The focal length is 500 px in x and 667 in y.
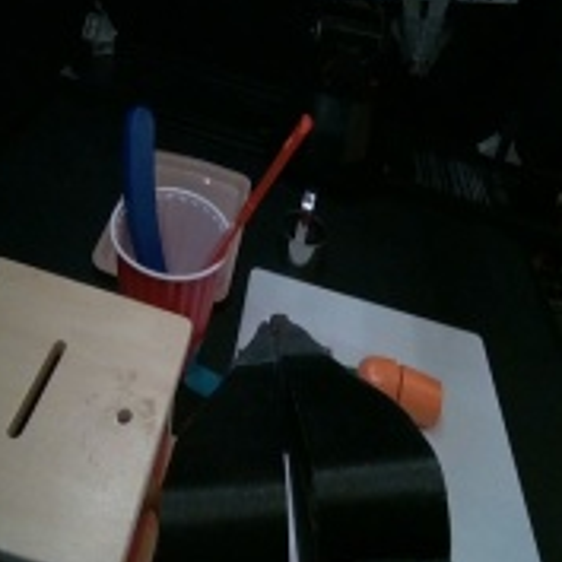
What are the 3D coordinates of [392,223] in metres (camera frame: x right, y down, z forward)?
(0.149, -0.058, 0.674)

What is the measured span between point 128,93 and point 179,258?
39.5 cm

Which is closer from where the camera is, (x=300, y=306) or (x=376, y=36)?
(x=300, y=306)

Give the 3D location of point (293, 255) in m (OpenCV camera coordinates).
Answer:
(0.014, -0.022, 0.565)

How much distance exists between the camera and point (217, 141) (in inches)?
28.08

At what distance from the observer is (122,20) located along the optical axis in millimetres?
859

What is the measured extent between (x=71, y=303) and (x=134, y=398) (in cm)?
7.4

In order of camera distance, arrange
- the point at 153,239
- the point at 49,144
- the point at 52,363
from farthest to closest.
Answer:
the point at 49,144 > the point at 153,239 > the point at 52,363

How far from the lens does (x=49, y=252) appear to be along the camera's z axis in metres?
0.498

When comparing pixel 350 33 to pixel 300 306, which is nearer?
pixel 300 306

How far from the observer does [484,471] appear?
0.440 meters

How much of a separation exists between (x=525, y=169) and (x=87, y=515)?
86.5cm

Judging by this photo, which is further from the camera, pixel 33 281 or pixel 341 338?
pixel 341 338

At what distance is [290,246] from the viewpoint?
56.0 cm

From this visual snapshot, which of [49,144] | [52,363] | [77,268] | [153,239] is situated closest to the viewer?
[52,363]

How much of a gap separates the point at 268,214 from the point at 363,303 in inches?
6.06

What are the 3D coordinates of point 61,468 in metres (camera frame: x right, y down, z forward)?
(-0.110, 0.071, 0.243)

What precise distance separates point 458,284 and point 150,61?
1.883 feet

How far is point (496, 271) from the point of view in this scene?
2.152ft

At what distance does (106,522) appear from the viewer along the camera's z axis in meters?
0.232

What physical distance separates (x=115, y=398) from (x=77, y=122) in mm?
483

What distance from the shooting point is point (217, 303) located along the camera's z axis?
505mm

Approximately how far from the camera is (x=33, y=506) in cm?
22.9
